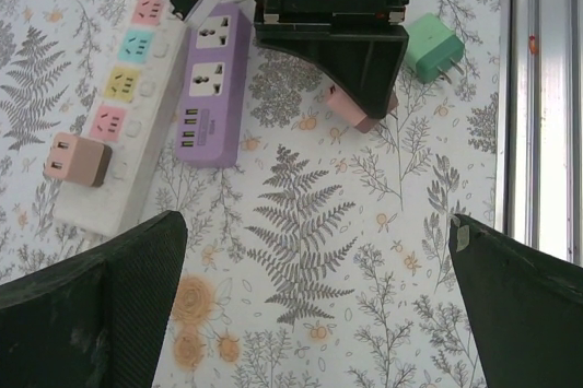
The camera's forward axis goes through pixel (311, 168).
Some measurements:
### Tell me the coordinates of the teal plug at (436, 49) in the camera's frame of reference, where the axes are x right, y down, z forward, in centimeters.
(10.5, -9.9, 35.7)

